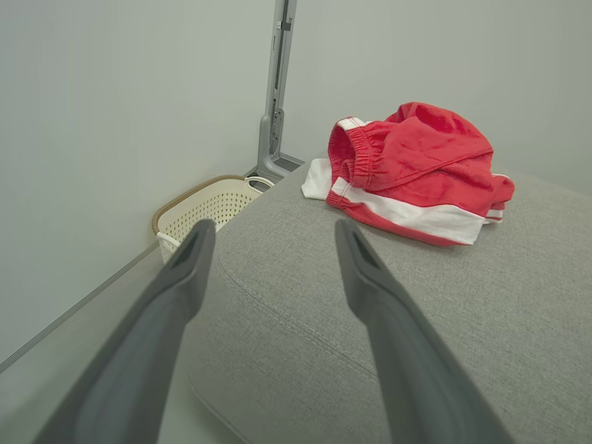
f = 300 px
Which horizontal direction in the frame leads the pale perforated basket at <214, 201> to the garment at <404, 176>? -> right
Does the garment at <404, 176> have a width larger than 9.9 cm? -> Yep.
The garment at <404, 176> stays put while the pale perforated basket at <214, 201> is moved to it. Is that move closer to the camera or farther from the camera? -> closer
